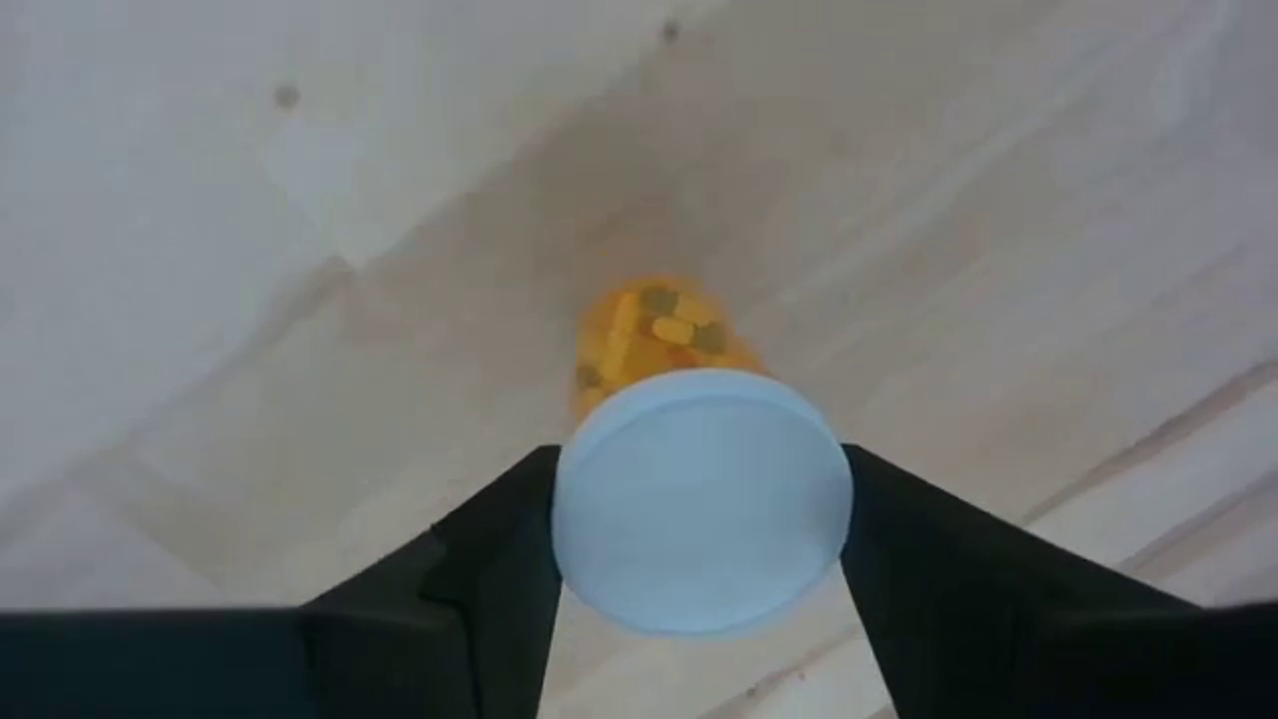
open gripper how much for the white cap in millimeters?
Approx. 43 millimetres.
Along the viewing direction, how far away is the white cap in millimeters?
Approx. 91 millimetres.
